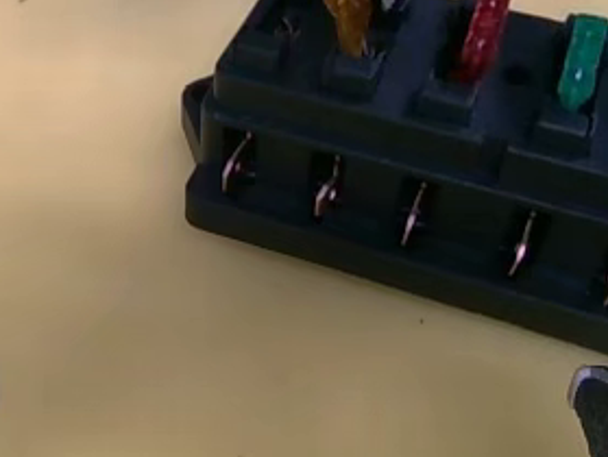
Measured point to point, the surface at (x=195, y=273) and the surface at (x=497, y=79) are 6.0 cm apart.
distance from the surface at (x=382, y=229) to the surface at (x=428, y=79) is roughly 2.6 cm
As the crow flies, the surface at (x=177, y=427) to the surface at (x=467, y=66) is 7.3 cm.
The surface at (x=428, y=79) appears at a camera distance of 14.4 cm.
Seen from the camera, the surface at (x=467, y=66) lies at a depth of 14.4 cm.
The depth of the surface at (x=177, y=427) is 13.1 cm.
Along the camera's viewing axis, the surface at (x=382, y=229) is 15.1 cm out.
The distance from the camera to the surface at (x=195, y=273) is 15.2 cm.
